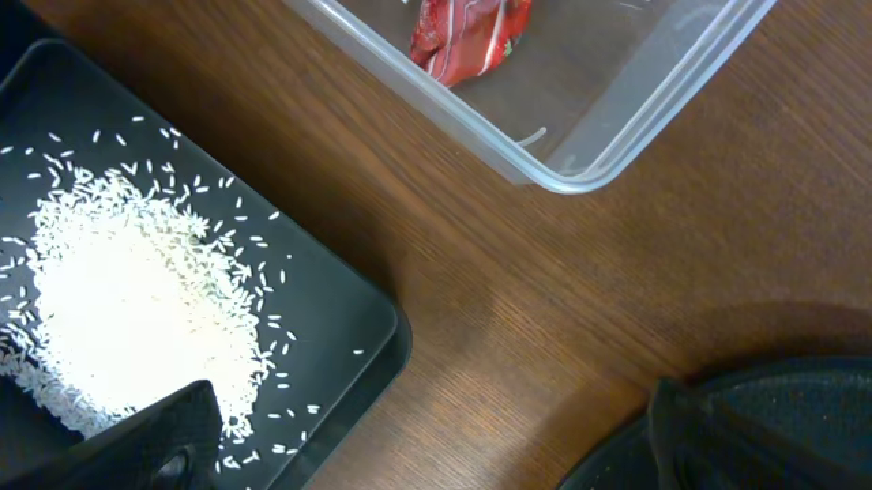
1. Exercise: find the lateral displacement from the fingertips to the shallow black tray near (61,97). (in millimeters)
left 201 mm
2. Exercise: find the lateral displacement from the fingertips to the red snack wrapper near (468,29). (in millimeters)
right 15 mm
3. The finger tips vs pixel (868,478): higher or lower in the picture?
higher
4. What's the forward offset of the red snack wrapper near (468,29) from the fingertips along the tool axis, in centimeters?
17.0 cm
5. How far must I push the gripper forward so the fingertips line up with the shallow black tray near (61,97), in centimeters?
17.5 cm
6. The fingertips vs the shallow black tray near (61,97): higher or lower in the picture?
lower
